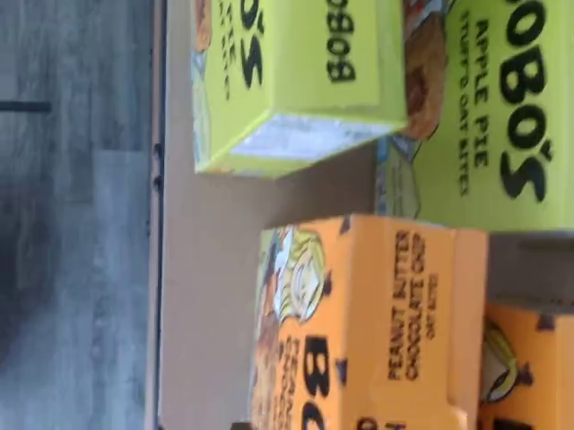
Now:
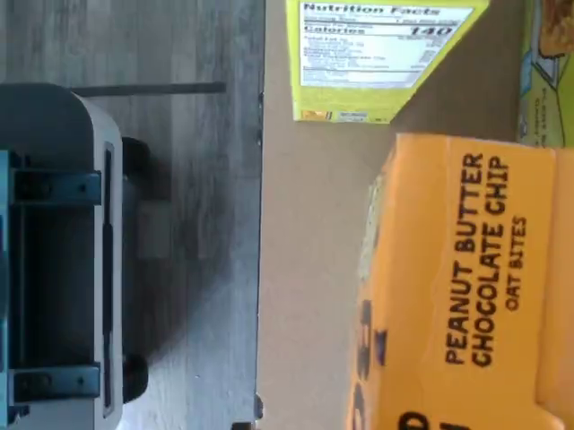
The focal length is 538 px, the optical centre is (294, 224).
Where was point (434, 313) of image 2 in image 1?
[380, 345]
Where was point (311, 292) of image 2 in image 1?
[212, 327]
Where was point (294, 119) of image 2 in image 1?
[196, 170]
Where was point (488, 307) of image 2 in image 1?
[415, 337]
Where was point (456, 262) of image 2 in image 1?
[393, 306]
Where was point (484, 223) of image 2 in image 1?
[411, 279]
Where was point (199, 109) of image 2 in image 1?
[19, 129]
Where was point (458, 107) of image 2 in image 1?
[332, 168]
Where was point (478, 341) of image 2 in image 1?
[409, 362]
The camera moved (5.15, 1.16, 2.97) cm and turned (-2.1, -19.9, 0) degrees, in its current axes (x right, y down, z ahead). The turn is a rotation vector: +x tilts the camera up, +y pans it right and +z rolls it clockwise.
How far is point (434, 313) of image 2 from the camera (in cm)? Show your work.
Same point in image 1: (380, 345)
Lens distortion: small
With the camera's turn undone = (380, 345) rotated by (2.1, 19.9, 0) degrees = (590, 338)
Disparity in x = 590 - 434 = 156 px
Pixels from centre = 590 - 294 = 296 px
Depth = (focal length * move right - pixels from centre * move ahead) / disparity = (538 * 5.15 - 296 * 2.97) / 156 = (2770.7 - 879.12) / 156 = 1891.58 / 156 = 12.1 cm
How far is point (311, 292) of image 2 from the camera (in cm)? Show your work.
Same point in image 1: (212, 327)
Lens distortion: small
With the camera's turn undone = (212, 327) rotated by (2.1, 19.9, 0) degrees = (401, 307)
Disparity in x = 401 - 311 = 90 px
Pixels from centre = 401 - 294 = 107 px
Depth = (focal length * move right - pixels from centre * move ahead) / disparity = (538 * 5.15 - 107 * 2.97) / 90 = (2770.7 - 317.79) / 90 = 2452.91 / 90 = 27.3 cm
